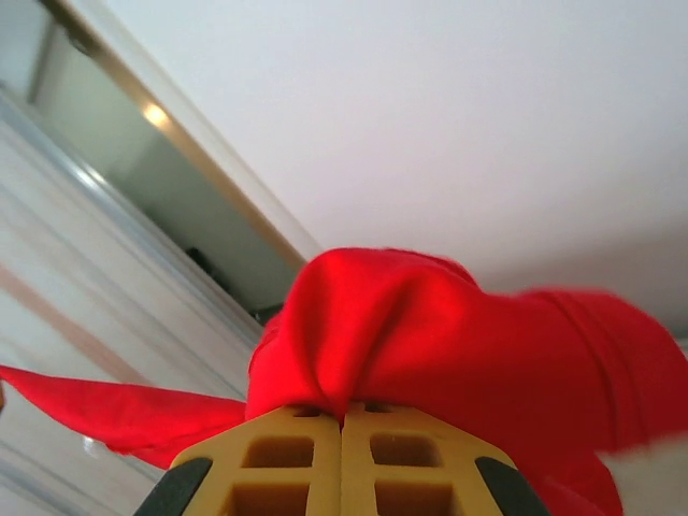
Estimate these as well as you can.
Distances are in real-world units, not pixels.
[request] Tell me the distance between the spot at (143, 358) and the spot at (188, 389). Roughly is fine.
[reply] Approximately 0.12 m.
[request] Determine whether the spot at (360, 67) is positioned at a distance of less than 1.2 m from the camera. True or false?
[reply] True.
[request] Give me the depth of the spot at (421, 329). Roughly is fine.
[reply] Approximately 0.09 m.
[request] What's the z-distance of the spot at (241, 58) from the camera? Roughly is fine.
[reply] Approximately 0.63 m.
[request] how about the spot at (160, 272), is it farther than 2 m from the camera
True or false?
[reply] False.
[request] what is distance between the spot at (241, 58) and the spot at (421, 329)
Roughly is fine.
[reply] Approximately 0.65 m.
[request] I'm trying to figure out if the spot at (347, 253) or the spot at (143, 358) is closer to the camera. Which?
[reply] The spot at (347, 253).
[request] The spot at (188, 389) is less than 1.4 m from camera, true? True or false?
[reply] True.
